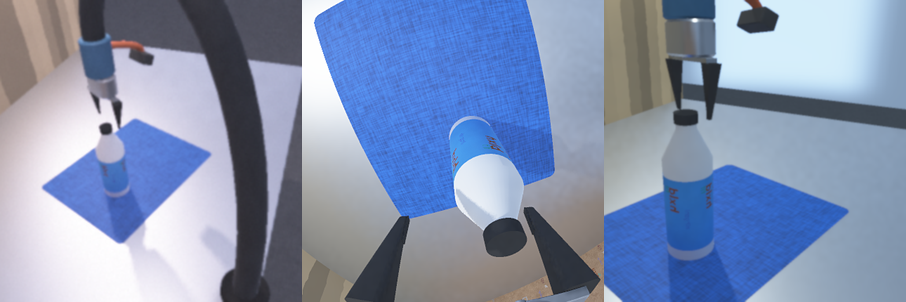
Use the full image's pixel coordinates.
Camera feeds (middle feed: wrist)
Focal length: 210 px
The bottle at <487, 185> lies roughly 3.7 centimeters from the fingertips.
